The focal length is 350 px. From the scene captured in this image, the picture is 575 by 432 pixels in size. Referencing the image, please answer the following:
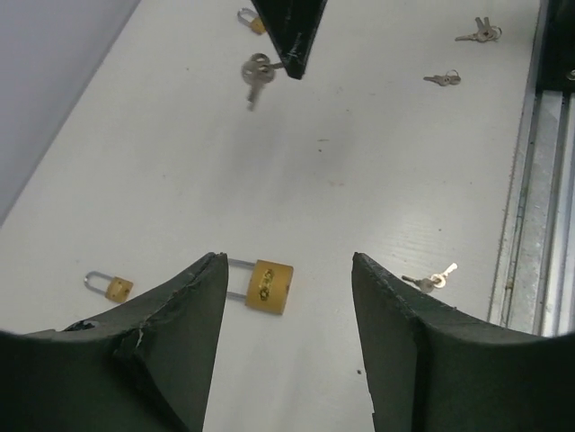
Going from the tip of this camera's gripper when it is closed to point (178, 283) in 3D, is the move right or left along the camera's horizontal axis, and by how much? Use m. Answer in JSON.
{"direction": "left", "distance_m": 0.033}

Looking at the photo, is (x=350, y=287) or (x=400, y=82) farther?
(x=400, y=82)

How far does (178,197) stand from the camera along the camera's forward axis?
50.3cm

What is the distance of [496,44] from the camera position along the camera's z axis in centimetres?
47.7

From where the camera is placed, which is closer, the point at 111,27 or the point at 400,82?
the point at 400,82

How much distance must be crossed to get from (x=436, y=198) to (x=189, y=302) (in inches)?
15.02

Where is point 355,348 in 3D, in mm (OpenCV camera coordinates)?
(72, 138, 377)

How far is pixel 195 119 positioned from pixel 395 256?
1.197ft

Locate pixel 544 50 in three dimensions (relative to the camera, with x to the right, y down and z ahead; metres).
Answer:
(0.333, -0.218, 0.451)

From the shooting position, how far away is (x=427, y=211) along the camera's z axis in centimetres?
41.5

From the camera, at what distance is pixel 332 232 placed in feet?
1.414

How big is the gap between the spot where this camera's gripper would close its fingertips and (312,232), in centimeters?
28.9

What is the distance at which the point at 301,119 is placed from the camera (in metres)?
0.504

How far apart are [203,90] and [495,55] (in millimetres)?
429

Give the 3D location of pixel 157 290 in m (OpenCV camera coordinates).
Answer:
(-0.037, 0.020, 0.101)

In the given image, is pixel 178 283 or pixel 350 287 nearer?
pixel 178 283

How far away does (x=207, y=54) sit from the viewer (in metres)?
0.600

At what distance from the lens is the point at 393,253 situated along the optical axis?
405mm

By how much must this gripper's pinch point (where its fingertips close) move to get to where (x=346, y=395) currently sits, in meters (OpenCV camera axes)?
(0.060, 0.164, 0.213)

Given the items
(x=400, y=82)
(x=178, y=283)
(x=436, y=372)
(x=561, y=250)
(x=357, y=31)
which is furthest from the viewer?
(x=357, y=31)

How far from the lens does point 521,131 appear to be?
1.394ft

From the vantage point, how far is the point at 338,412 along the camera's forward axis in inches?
14.13

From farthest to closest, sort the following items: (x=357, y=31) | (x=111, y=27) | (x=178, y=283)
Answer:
(x=111, y=27) → (x=357, y=31) → (x=178, y=283)

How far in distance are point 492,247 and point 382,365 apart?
1.129 ft

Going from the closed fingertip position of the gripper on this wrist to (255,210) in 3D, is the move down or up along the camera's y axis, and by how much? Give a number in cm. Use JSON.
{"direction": "up", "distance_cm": 3.0}

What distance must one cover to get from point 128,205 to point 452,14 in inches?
21.82

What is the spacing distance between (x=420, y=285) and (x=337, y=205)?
0.136m
